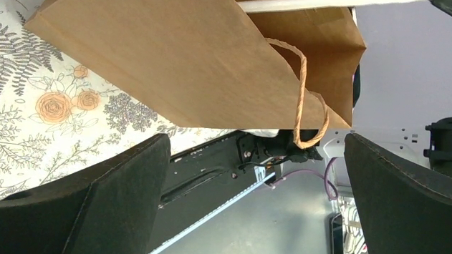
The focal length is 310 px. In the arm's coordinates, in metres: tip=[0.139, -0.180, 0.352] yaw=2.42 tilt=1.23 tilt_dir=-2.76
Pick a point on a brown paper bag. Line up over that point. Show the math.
Brown paper bag: pixel (142, 15)
Where the gripper would land: (30, 134)
Gap right in the picture ≈ 0.014 m
Gap up in the picture ≈ 0.099 m
Picture right, in the arm's axes = (cos(yaw), sin(yaw)) = (cos(2.42), sin(2.42)) = (-0.751, 0.661)
Picture up, in the arm's axes = (-sin(yaw), cos(yaw)) = (-0.661, -0.751)
Move = gap right × picture right + gap up × picture up = 0.014 × (-0.751, 0.661) + 0.099 × (-0.661, -0.751) = (-0.076, -0.065) m
Goal = tip + move = (0.139, -0.180) + (-0.076, -0.065) = (0.063, -0.245) m
Distance to move = √((-0.076)² + (-0.065)²) = 0.100 m
Lined up already (within 0.02 m)? 0.100 ≥ 0.02, so no
